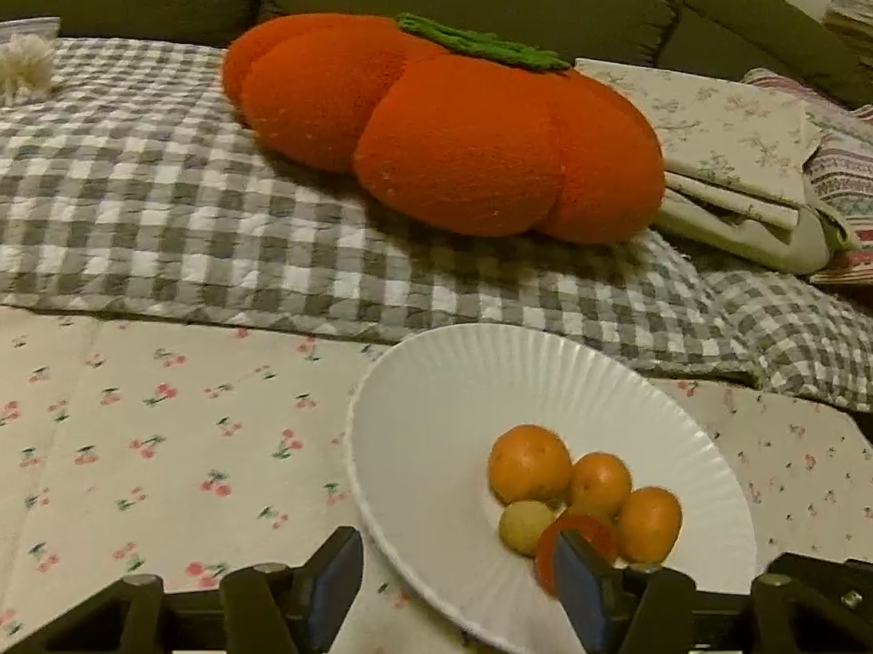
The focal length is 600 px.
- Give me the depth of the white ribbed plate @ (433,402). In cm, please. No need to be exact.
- It's roughly 30 cm from the lens.
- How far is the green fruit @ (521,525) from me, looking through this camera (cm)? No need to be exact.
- Roughly 27 cm.
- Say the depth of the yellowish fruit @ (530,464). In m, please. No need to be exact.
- Approximately 0.28 m.
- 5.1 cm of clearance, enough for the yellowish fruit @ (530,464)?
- Yes
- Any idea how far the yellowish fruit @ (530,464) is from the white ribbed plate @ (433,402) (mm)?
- Approximately 60 mm.
